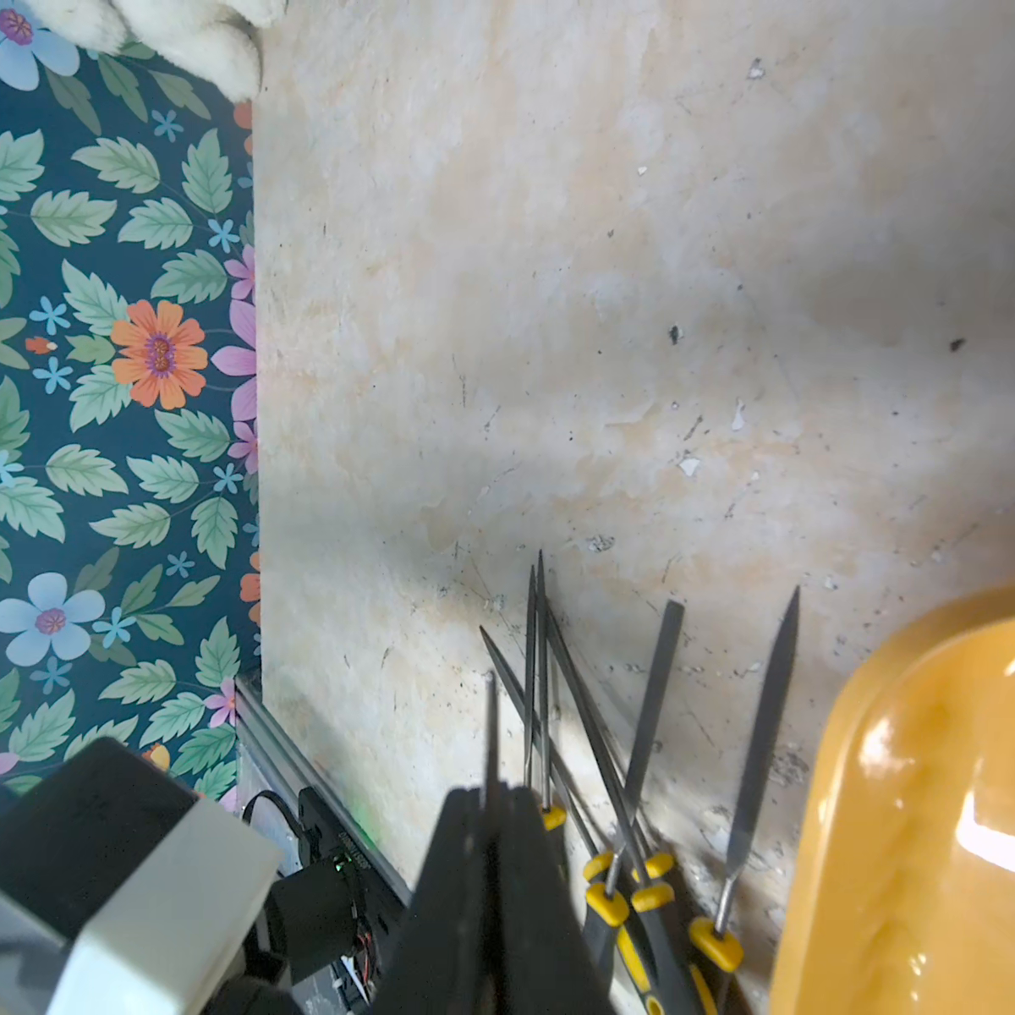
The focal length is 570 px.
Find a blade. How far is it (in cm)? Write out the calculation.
Pixel: (777, 678)
Opposite edges: (732, 878), (796, 590)
Size in the image = √((796 − 732)² + (878 − 590)²) = 295 px
True size ≈ 10.4 cm
Distance from the camera = focal length × true size ÷ size in the image = 570 × 10.4 ÷ 295 = 20.1 cm
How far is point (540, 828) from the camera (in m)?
0.077
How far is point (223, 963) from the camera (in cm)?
8.5
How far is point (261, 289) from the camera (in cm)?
54.1
